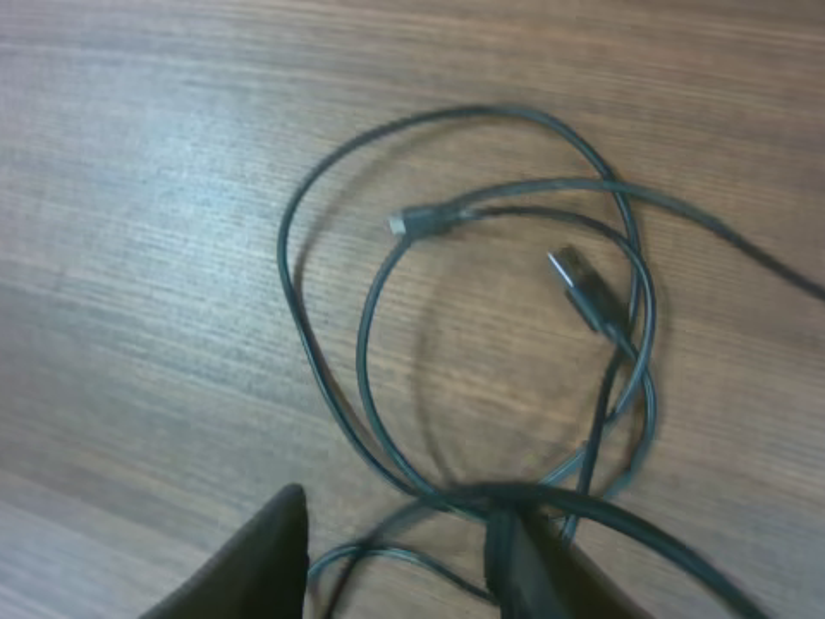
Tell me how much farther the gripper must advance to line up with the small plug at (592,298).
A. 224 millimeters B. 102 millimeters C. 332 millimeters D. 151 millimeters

B. 102 millimeters

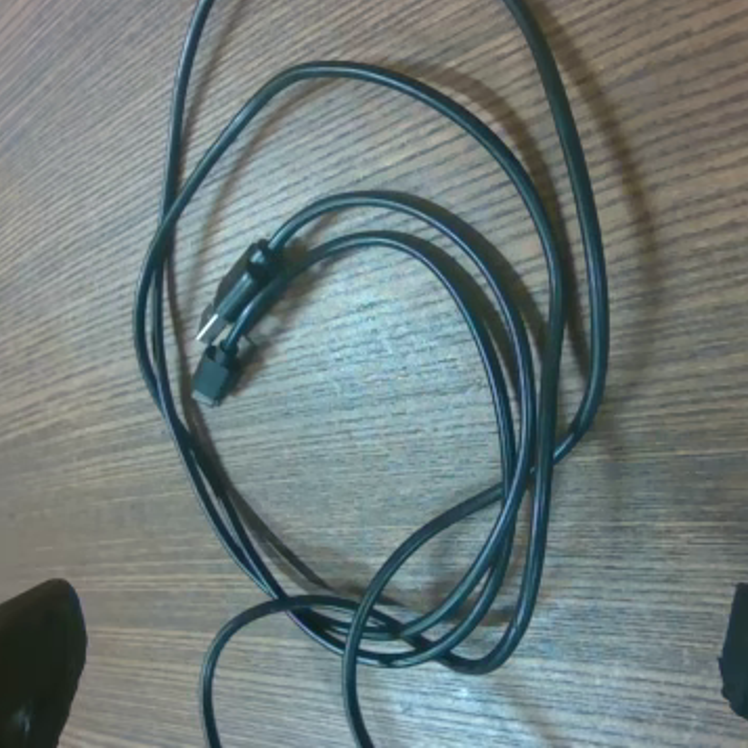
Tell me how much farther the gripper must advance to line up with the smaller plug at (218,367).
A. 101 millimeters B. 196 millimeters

A. 101 millimeters

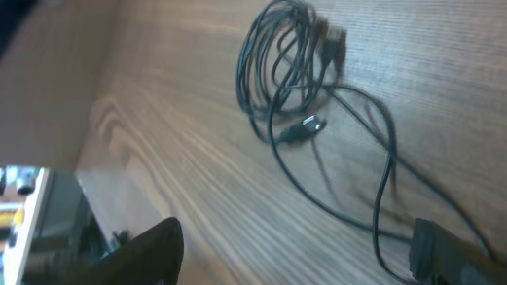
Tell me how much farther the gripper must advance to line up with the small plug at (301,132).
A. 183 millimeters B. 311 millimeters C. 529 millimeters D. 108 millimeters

A. 183 millimeters

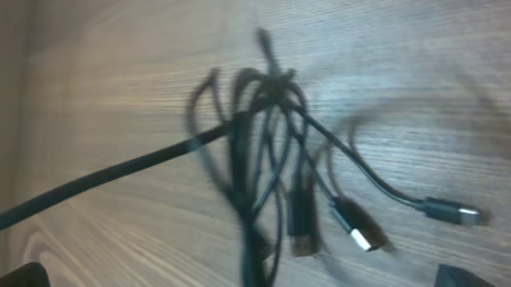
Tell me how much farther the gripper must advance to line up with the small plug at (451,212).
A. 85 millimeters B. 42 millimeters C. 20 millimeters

A. 85 millimeters

